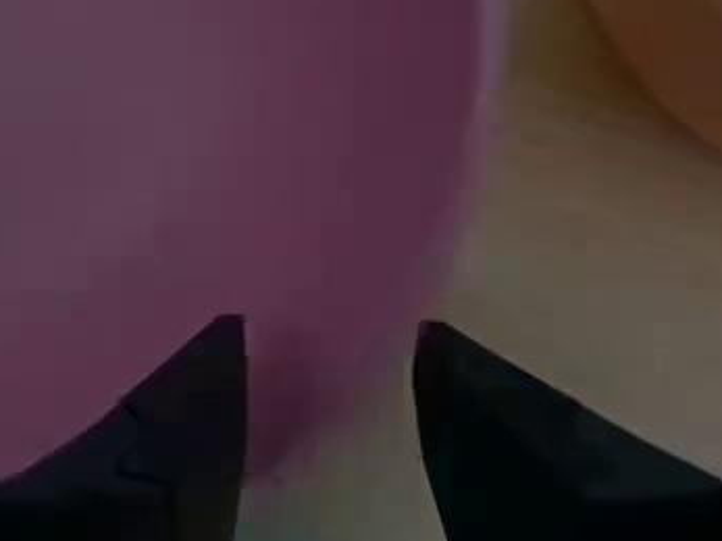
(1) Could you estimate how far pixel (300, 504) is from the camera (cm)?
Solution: ~15.4 cm
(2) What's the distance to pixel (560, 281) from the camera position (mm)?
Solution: ~160 mm
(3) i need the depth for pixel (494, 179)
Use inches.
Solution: ~6.3 in
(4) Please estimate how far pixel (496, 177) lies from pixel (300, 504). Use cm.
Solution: ~8.7 cm
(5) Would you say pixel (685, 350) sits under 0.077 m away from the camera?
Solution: no
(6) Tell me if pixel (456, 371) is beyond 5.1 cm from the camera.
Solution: yes
